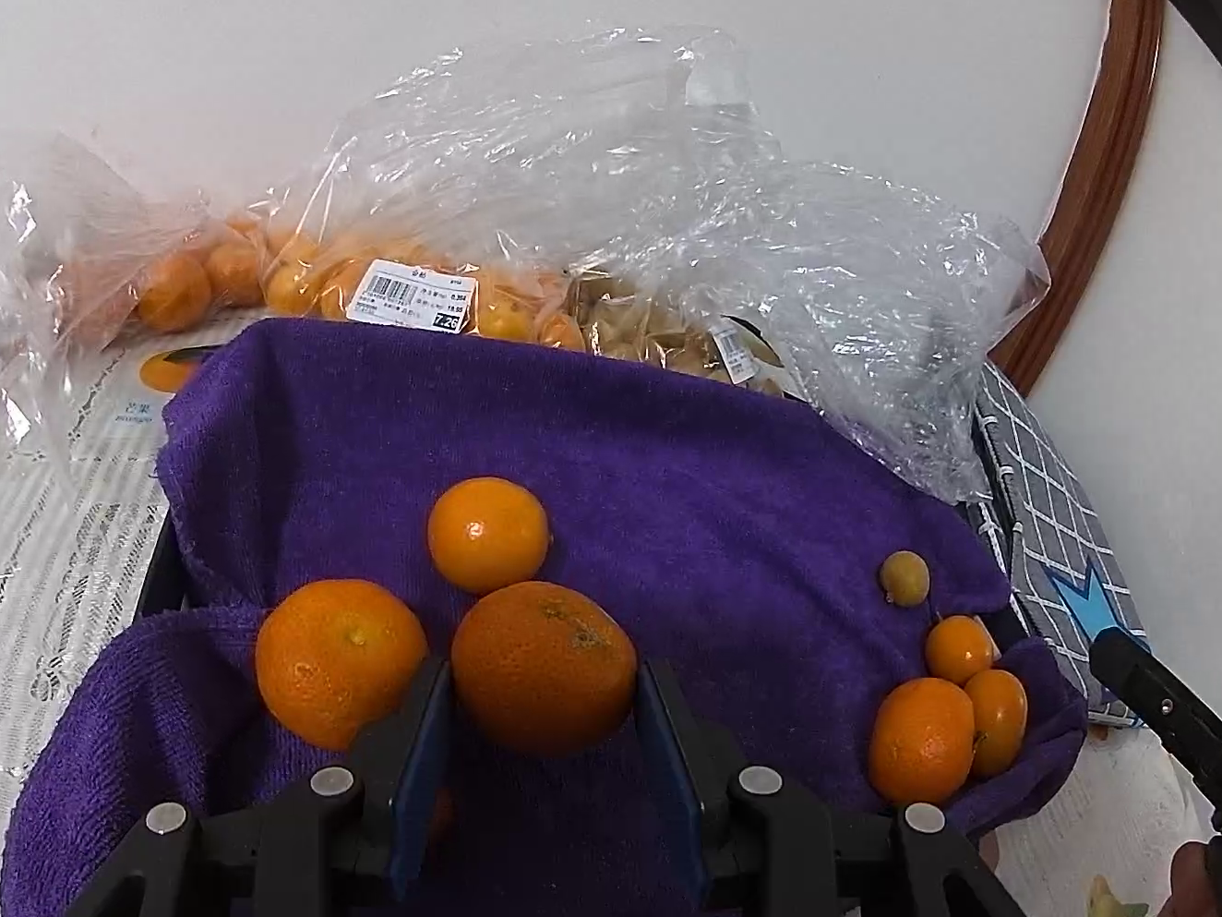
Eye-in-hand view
Which of these is closer to the viewer: the orange located at (x=545, y=669) or the purple towel located at (x=646, y=479)? Tell me briefly.
Answer:
Pretty sure it's the orange.
I need the width of the orange located at (x=545, y=669). Use m. Tell me briefly.
Answer:
My estimate is 0.038 m.
